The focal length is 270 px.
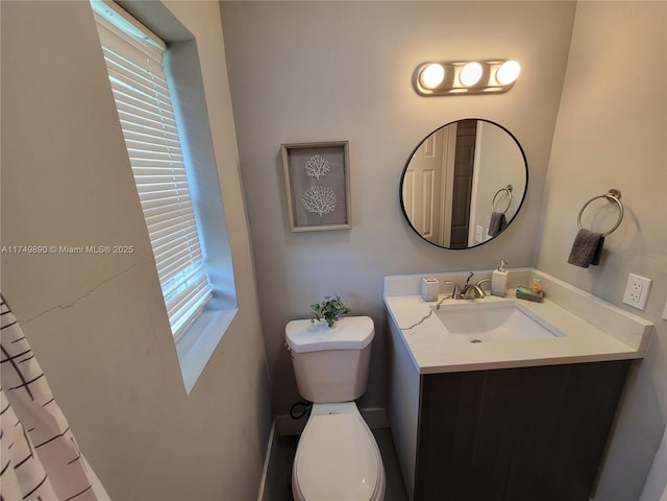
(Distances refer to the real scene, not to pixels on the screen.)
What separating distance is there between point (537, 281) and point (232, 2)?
75.8 inches

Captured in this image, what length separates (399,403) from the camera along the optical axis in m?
1.35

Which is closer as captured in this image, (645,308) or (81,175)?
(81,175)

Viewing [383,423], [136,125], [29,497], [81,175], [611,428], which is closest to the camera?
[29,497]

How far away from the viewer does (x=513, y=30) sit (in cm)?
117

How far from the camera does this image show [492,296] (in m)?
1.42

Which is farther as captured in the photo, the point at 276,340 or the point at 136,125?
the point at 276,340

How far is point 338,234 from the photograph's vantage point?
1386 millimetres

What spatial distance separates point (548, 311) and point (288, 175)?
1394mm

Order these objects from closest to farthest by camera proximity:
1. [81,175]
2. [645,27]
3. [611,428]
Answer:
[81,175] < [645,27] < [611,428]

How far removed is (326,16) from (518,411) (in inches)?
70.9

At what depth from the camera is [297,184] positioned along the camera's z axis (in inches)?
51.1

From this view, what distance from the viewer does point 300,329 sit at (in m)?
1.37

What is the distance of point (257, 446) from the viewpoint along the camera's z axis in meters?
1.29

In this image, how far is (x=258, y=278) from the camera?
1.43 m

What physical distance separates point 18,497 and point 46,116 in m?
0.46

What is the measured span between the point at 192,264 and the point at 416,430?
1.09 m

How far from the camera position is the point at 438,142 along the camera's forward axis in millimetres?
1264

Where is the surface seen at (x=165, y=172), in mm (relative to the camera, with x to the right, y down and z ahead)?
(-552, -255, 870)

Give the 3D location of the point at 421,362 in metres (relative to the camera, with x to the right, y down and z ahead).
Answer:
(0.32, 0.40, 0.96)

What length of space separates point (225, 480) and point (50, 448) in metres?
0.82

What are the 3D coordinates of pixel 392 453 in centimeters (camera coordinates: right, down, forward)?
(35, 120, 158)

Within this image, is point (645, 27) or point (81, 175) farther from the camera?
point (645, 27)
